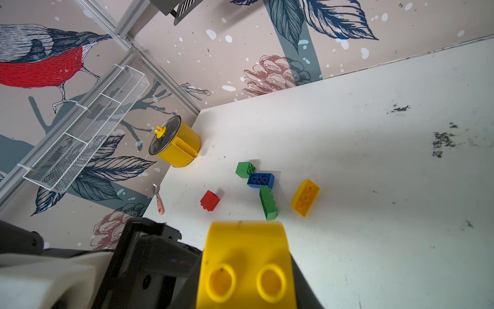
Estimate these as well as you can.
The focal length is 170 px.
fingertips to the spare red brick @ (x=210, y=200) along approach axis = 312 mm
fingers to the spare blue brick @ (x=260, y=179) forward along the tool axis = 295 mm
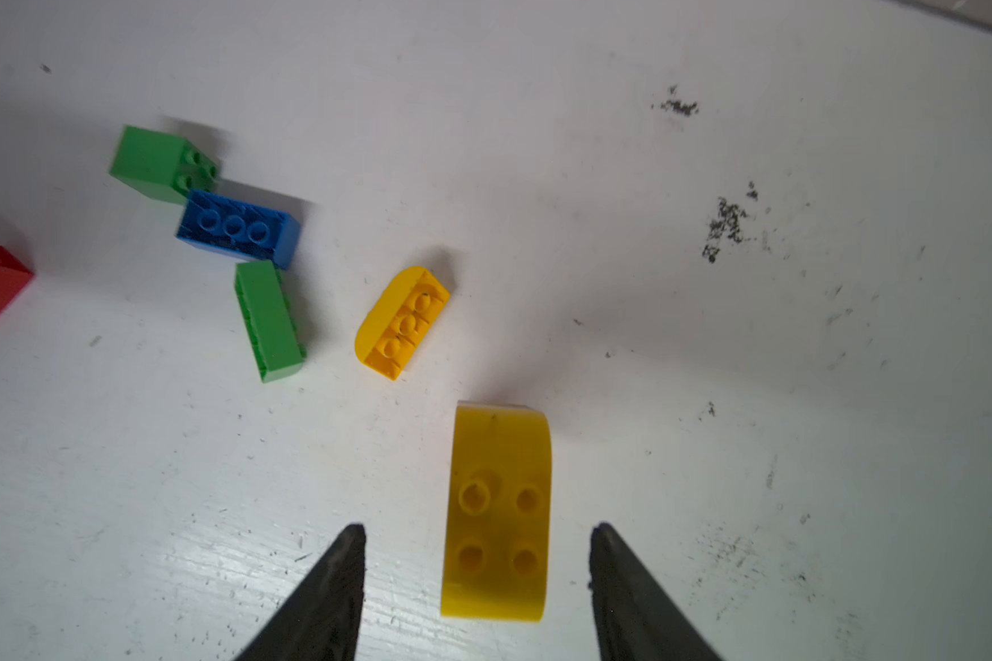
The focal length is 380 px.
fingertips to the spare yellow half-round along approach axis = 150 mm
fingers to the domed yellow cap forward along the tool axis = 15 mm
